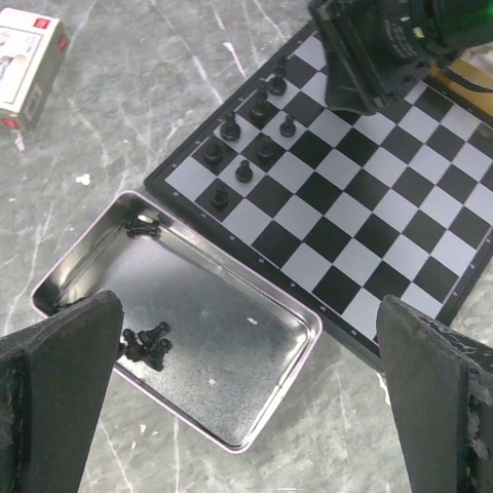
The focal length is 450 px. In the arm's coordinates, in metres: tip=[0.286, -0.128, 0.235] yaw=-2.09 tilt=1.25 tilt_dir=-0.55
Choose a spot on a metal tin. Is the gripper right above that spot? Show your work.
Metal tin: pixel (243, 329)
Going straight down, the gripper lands at: (231, 369)
Offset right in the image: about 0.009 m
Offset up in the image: about 0.033 m
Image right, in the arm's axes = (cos(yaw), sin(yaw)) = (cos(-2.09), sin(-2.09)) = (-0.496, -0.868)
Image up, in the arm's axes = (-sin(yaw), cos(yaw)) = (0.868, -0.496)
Move = offset right * image right + offset up * image up = 0.009 * (-0.496, -0.868) + 0.033 * (0.868, -0.496) = (0.024, -0.024) m
New position = tip + move = (0.286, -0.128) + (0.024, -0.024) = (0.310, -0.152) m
Length of the move = sqrt(0.024^2 + (-0.024)^2) = 0.034 m
Lined up (within 0.02 m)? 0.034 >= 0.02, so no
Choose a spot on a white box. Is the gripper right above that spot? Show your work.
White box: pixel (8, 82)
Going straight down, the gripper lands at: (231, 369)
Offset right in the image: about -0.207 m
Offset up in the image: about 0.235 m
Image right, in the arm's axes = (cos(yaw), sin(yaw)) = (cos(-2.09), sin(-2.09)) = (-0.496, -0.868)
Image up, in the arm's axes = (-sin(yaw), cos(yaw)) = (0.868, -0.496)
Move = offset right * image right + offset up * image up = -0.207 * (-0.496, -0.868) + 0.235 * (0.868, -0.496) = (0.307, 0.063) m
New position = tip + move = (0.286, -0.128) + (0.307, 0.063) = (0.593, -0.065) m
Length of the move = sqrt(0.307^2 + 0.063^2) = 0.313 m
Lined up (within 0.02 m)? 0.313 >= 0.02, so no
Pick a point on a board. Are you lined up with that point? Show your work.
Board: pixel (368, 216)
Going straight down, the gripper lands at: (231, 369)
Offset right in the image: about 0.116 m
Offset up in the image: about 0.133 m
Image right, in the arm's axes = (cos(yaw), sin(yaw)) = (cos(-2.09), sin(-2.09)) = (-0.496, -0.868)
Image up, in the arm's axes = (-sin(yaw), cos(yaw)) = (0.868, -0.496)
Move = offset right * image right + offset up * image up = 0.116 * (-0.496, -0.868) + 0.133 * (0.868, -0.496) = (0.058, -0.167) m
New position = tip + move = (0.286, -0.128) + (0.058, -0.167) = (0.344, -0.295) m
Length of the move = sqrt(0.058^2 + (-0.167)^2) = 0.177 m
Lined up (within 0.02 m)? 0.177 >= 0.02, so no
